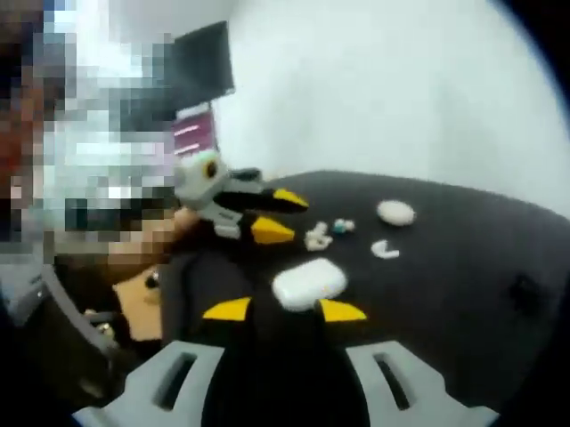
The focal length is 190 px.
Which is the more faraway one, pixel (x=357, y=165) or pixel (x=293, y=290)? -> pixel (x=357, y=165)
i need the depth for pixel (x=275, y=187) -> approx. 24.8 inches
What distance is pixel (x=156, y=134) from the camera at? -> approx. 26.4 inches
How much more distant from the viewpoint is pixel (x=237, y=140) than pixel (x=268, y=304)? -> approx. 54.7 inches
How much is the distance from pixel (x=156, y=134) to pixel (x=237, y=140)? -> approx. 36.8 inches
